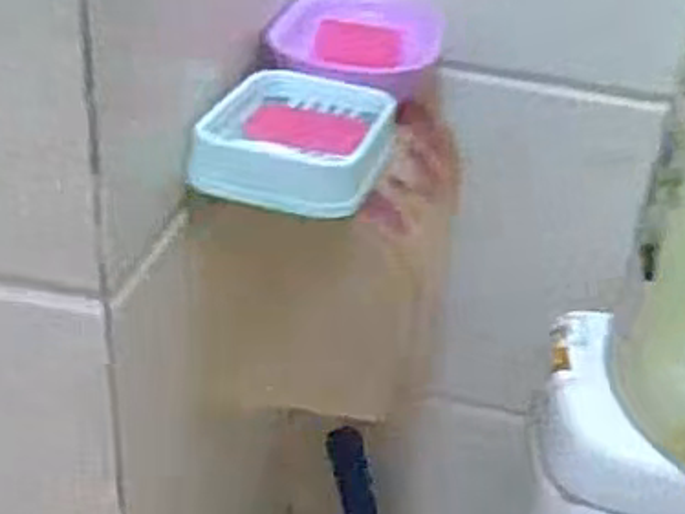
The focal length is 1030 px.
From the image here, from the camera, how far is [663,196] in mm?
577

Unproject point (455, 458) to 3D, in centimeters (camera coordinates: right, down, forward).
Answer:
(10.6, 19.0, 96.3)

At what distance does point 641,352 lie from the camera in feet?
1.98

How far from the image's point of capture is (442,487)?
967 mm

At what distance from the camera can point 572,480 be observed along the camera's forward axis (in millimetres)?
684

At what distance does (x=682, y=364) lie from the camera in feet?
1.93

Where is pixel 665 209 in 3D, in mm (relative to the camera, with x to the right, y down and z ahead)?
(183, -27, 575)

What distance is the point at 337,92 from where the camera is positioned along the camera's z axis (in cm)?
59.6

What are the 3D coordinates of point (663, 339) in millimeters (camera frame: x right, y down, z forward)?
(188, 48, 590)

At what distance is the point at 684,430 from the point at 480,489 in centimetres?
37.4

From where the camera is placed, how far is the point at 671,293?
57.8 cm

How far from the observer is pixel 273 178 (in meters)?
0.52

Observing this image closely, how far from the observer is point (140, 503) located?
3.152ft
